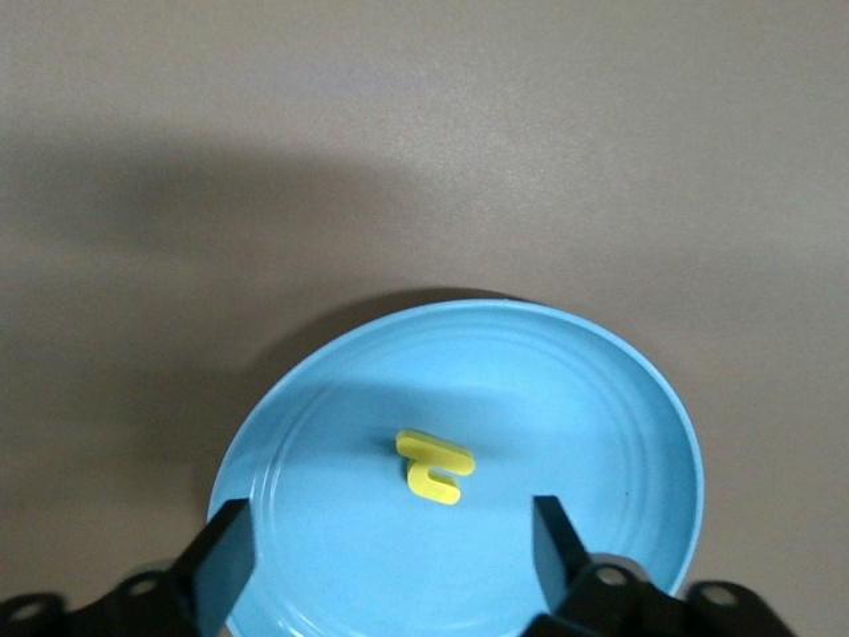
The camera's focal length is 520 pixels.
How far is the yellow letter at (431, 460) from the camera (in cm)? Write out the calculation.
Real span ~ 2.4 cm
Edges: (418, 495), (440, 440)
Span in the image = sqrt((440 - 418)**2 + (495 - 440)**2) = 59 px
Distance = focal length * real span / span in the image = 520 * 2.4 / 59 = 21.2 cm
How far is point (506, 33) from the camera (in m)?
0.17
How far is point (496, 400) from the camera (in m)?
0.21
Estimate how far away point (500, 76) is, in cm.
17.8
